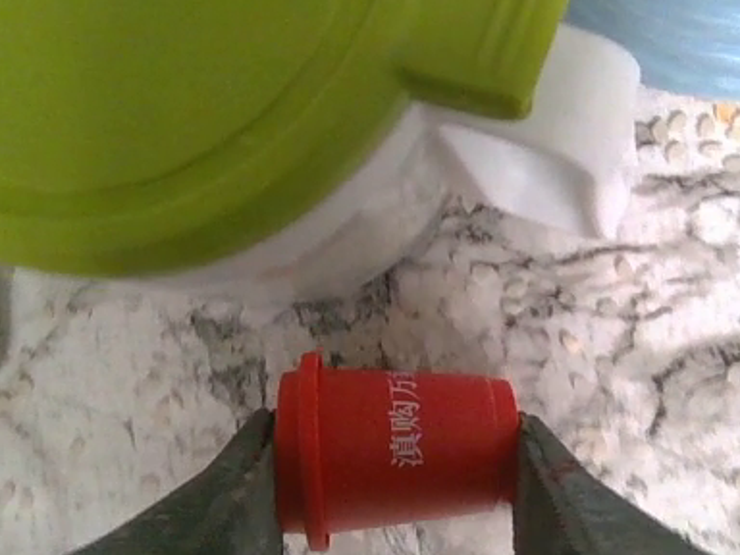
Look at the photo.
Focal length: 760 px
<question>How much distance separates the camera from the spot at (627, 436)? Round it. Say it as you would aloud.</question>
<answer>fifteen centimetres</answer>
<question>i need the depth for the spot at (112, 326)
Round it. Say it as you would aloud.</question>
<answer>seventeen centimetres</answer>
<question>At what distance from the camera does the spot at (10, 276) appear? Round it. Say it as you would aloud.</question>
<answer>eighteen centimetres</answer>
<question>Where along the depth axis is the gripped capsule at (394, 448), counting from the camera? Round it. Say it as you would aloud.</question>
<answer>thirteen centimetres</answer>
